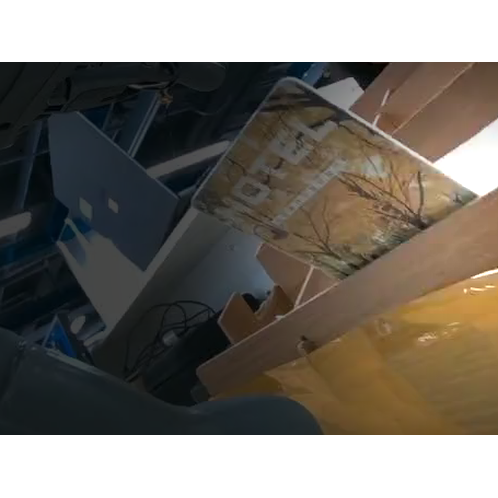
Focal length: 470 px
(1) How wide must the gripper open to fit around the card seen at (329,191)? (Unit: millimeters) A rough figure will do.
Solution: Roughly 45 mm.
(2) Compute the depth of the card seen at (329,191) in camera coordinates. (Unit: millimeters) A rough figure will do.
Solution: Roughly 101 mm.
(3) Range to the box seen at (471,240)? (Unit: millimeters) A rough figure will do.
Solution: Roughly 93 mm.
